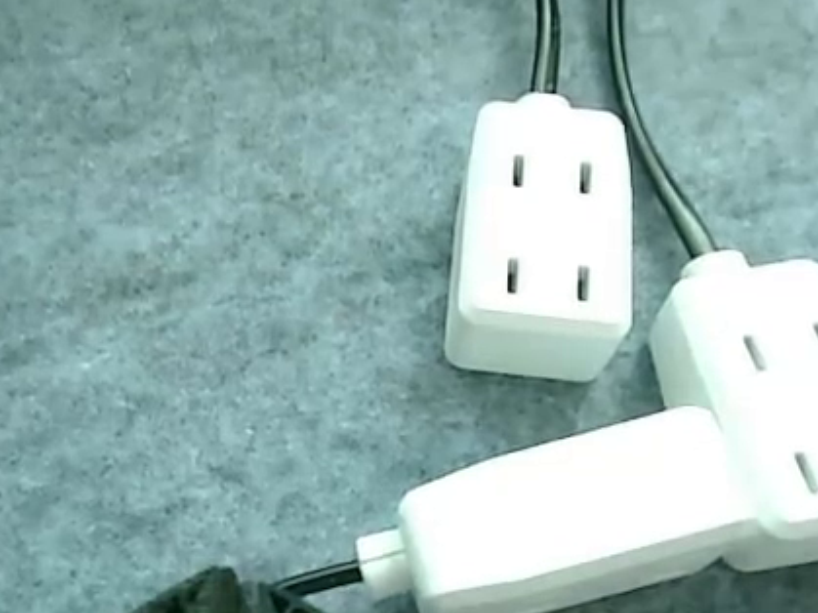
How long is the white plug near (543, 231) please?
~5.4 cm.
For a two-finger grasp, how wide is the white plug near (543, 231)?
~3.1 cm.
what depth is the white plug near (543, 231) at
~15.4 cm.
